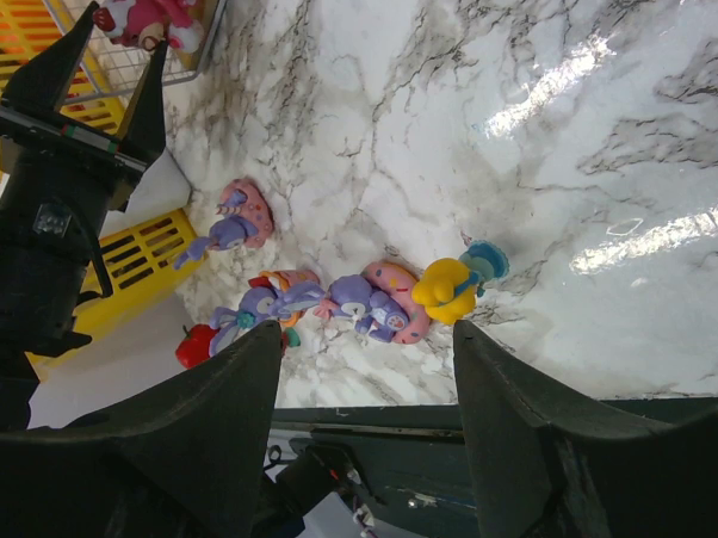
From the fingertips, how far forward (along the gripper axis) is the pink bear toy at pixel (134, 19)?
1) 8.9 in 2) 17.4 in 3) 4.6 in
1) 8.9 in
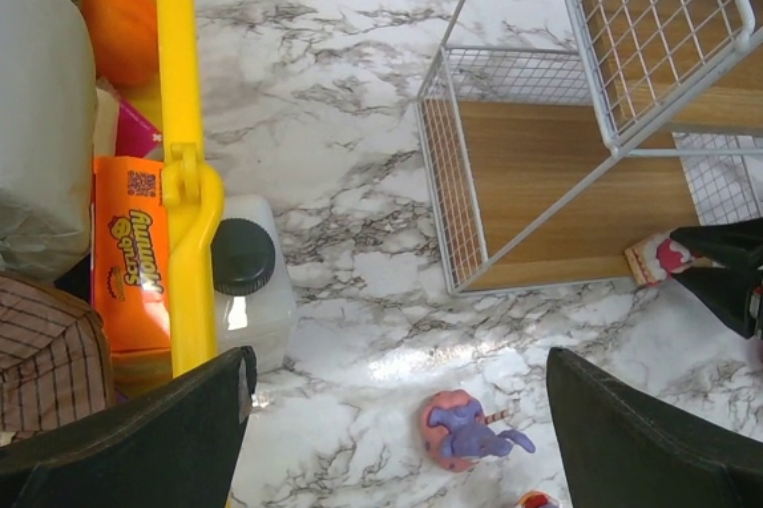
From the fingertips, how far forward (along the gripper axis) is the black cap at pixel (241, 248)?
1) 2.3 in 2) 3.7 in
2) 3.7 in
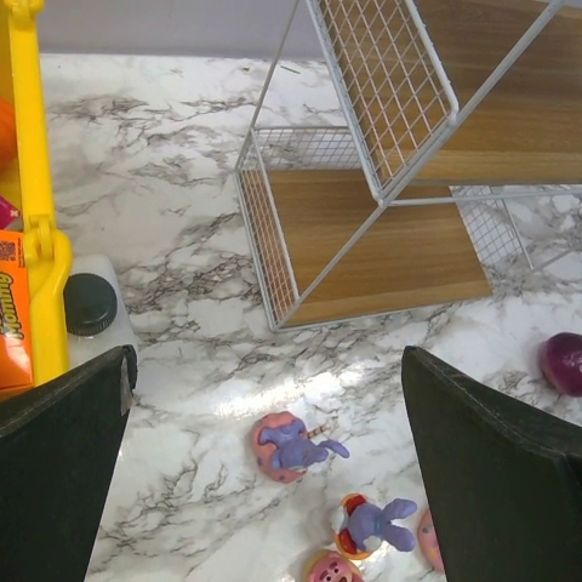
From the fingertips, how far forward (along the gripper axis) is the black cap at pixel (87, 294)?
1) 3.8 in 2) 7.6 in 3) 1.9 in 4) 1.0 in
1) 3.8 in
